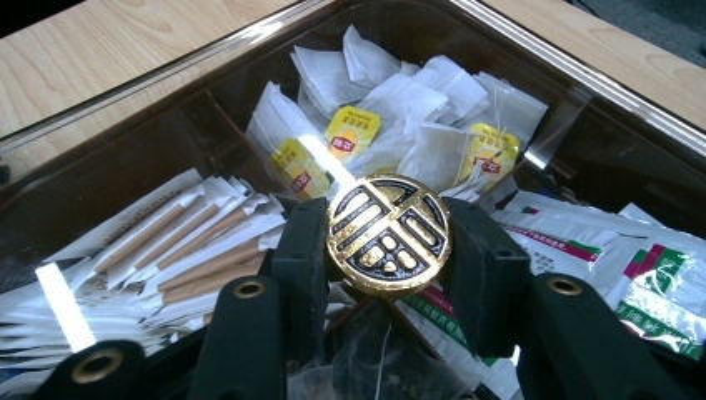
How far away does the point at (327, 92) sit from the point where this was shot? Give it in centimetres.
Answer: 18
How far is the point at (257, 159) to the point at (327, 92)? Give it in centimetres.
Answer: 5
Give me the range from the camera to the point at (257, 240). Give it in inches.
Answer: 6
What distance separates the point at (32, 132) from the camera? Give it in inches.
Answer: 10
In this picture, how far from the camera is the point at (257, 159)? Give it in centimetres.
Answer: 16
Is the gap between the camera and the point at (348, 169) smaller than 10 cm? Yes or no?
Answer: No.
